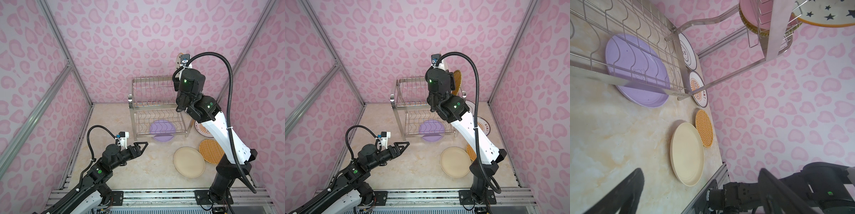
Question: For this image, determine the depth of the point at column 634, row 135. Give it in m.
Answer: 0.266m.

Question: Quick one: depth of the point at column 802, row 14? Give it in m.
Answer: 0.274m.

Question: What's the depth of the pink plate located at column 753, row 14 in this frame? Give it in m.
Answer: 0.320m.

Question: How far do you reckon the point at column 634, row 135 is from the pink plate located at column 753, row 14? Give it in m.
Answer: 0.409m.

